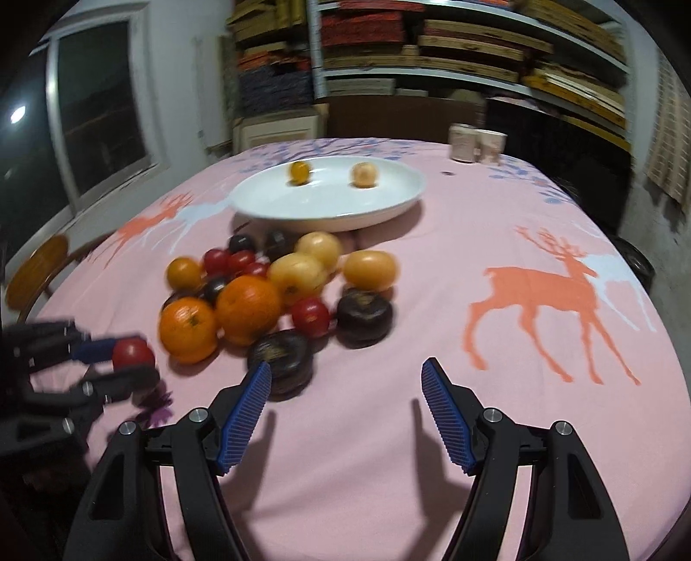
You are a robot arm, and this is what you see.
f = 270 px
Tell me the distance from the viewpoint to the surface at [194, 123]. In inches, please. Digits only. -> 45.6
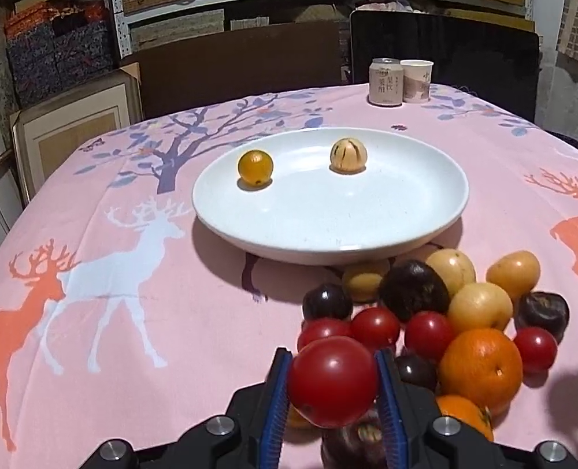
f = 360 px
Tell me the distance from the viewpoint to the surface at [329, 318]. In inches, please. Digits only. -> 7.8
